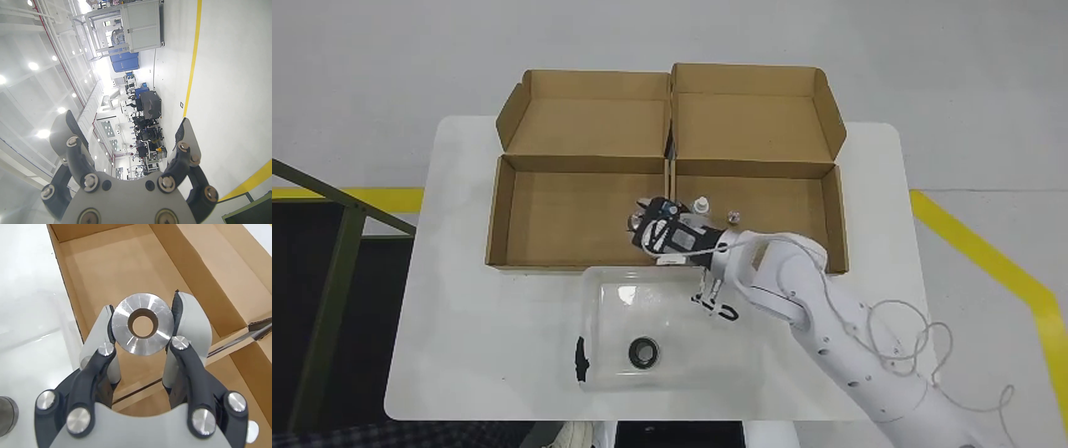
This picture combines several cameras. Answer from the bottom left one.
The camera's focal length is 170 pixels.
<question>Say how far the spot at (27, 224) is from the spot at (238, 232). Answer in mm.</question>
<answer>approx. 515 millimeters</answer>
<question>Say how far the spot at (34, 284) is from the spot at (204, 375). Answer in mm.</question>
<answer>approx. 335 millimeters</answer>
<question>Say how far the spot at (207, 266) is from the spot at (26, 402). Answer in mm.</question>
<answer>approx. 335 millimeters</answer>
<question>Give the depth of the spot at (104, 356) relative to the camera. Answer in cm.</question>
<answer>approx. 9.0 centimeters</answer>
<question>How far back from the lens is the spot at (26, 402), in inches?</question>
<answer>approx. 10.1 inches</answer>
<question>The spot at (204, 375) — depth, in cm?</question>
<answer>approx. 7.7 centimeters</answer>
